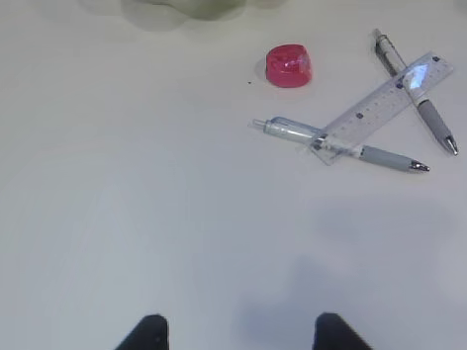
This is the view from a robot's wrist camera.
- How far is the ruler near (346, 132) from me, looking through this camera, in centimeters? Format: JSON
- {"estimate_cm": 41.1}
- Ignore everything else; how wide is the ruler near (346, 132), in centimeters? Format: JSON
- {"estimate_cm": 2.9}
